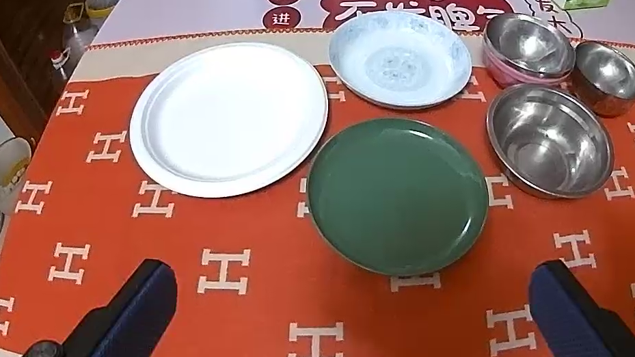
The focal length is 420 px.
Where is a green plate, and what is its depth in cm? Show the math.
Location: (398, 197)
Opposite edges: (311, 168), (483, 226)
Size in the image = √((483 − 311)² + (226 − 168)²) = 182 px
Actual size ≈ 17.7 cm
Depth = focal length × actual size ÷ size in the image = 420 × 17.7 ÷ 182 = 40.8 cm
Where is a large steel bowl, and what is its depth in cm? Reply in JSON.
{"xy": [551, 139], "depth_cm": 45.5}
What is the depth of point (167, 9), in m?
0.609
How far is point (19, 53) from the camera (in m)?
1.106
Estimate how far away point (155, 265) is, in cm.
10.2
